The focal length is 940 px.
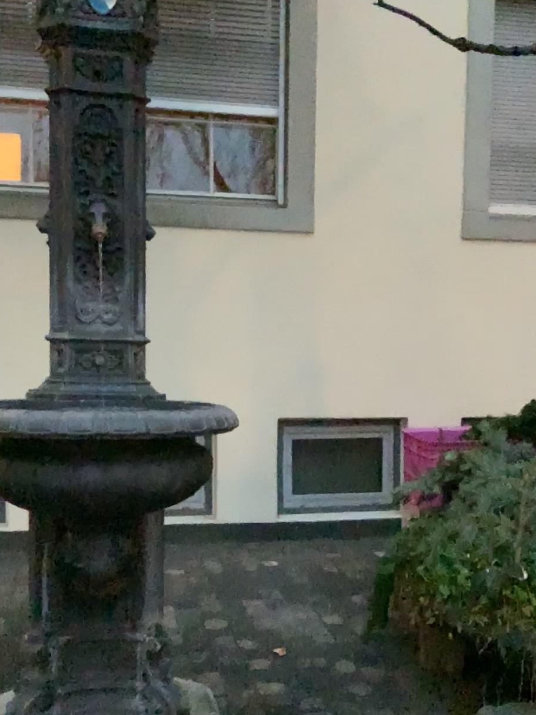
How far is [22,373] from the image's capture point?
4896mm

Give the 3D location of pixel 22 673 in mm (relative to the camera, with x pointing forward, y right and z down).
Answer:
(2506, -661, 850)

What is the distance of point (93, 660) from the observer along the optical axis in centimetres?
253

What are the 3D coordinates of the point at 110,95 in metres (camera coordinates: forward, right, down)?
(2.57, -0.42, -0.70)

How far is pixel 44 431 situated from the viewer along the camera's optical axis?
79.7 inches

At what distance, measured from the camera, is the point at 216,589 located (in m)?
4.13

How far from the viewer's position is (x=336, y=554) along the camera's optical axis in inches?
190

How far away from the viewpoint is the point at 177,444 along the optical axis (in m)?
2.11

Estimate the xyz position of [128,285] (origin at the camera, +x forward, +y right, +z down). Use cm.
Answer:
(258, -38, -20)

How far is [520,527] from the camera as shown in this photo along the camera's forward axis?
9.00 feet

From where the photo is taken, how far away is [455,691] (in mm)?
3038

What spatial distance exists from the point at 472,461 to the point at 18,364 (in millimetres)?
2595

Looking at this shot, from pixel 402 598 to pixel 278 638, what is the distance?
24.0 inches

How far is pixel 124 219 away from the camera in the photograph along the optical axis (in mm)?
2540
